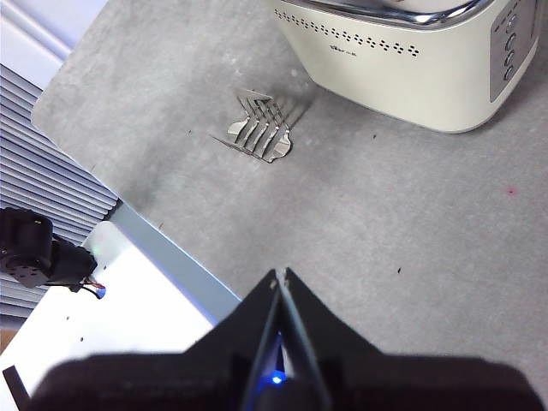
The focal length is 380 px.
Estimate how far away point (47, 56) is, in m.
1.29
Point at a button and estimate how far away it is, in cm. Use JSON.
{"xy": [510, 42], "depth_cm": 32.2}
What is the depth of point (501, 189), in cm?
38.3
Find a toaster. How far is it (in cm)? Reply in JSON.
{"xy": [434, 64], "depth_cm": 31.5}
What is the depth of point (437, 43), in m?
0.29
